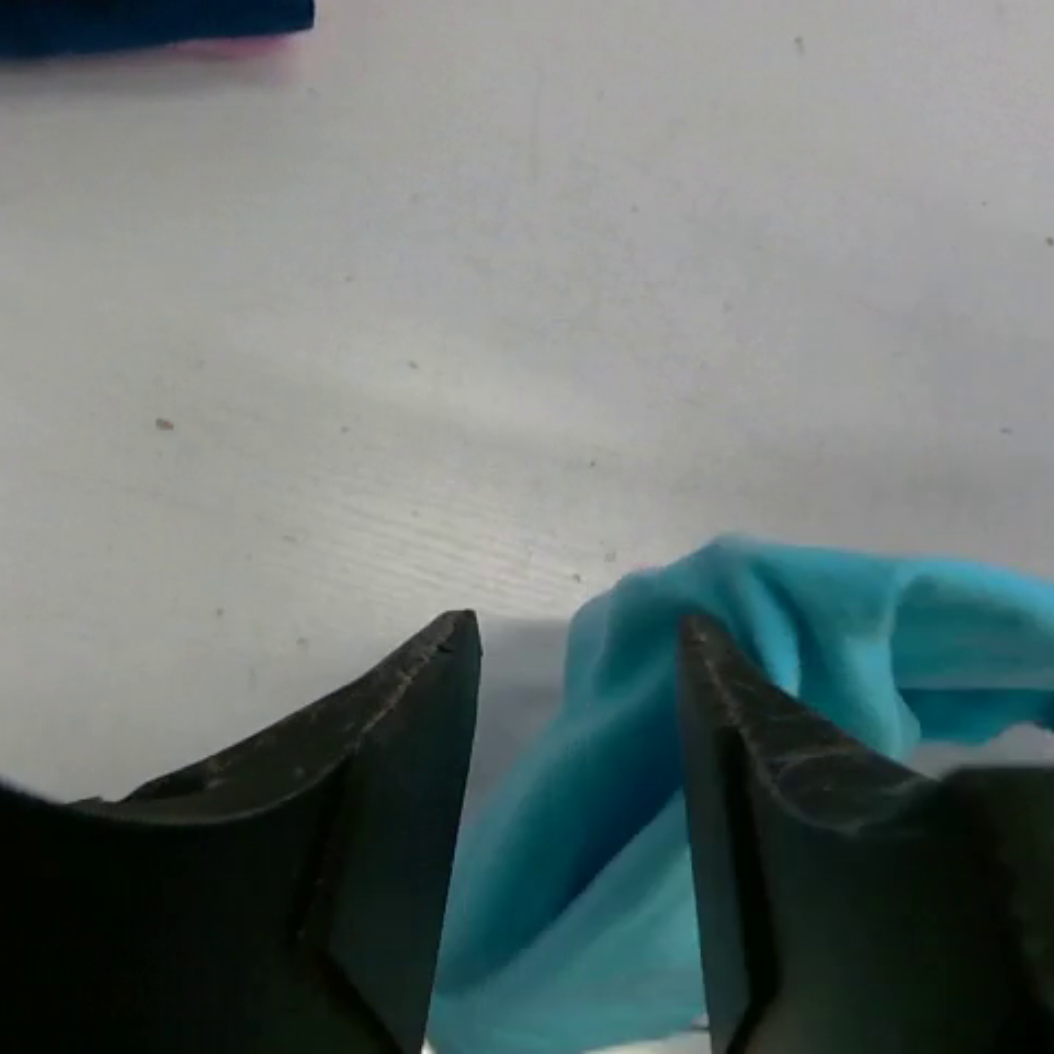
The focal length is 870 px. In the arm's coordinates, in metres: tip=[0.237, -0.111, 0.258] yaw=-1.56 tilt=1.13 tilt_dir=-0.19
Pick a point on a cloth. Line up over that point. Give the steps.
Cloth: pixel (3, 38)
Spot straight below the gripper: (374, 681)
Error right in the picture ≈ -0.167 m
Error up in the picture ≈ 0.256 m
Picture right, in the arm's axes = (cos(yaw), sin(yaw)) = (cos(-1.56), sin(-1.56)) = (0.011, -1.000)
Picture up, in the arm's axes = (-sin(yaw), cos(yaw)) = (1.000, 0.011)
Move = error right × picture right + error up × picture up = -0.167 × (0.011, -1.000) + 0.256 × (1.000, 0.011) = (0.254, 0.170) m
Goal = tip + move = (0.237, -0.111) + (0.254, 0.170) = (0.491, 0.059) m
Distance to move = √(0.254² + 0.170²) = 0.306 m
Lined up before the move (within 0.02 m)? 0.306 ≥ 0.02, so no
